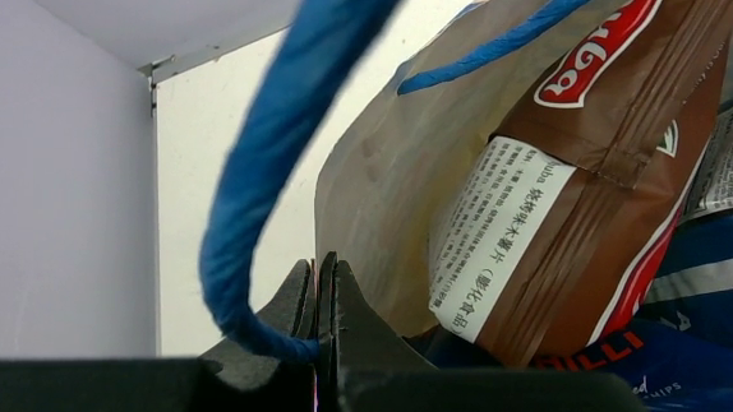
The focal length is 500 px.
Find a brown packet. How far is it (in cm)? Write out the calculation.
Location: (548, 250)
Opposite edges: (536, 82), (691, 176)
Size in the image = sqrt((691 - 536)^2 + (176 - 82)^2) = 181 px
Real size: about 6.3 cm
Distance from the camera = focal length * real size / size in the image = 500 * 6.3 / 181 = 17.4 cm
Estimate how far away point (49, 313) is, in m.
0.45
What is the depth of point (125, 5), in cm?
53.1
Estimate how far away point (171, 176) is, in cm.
56.1
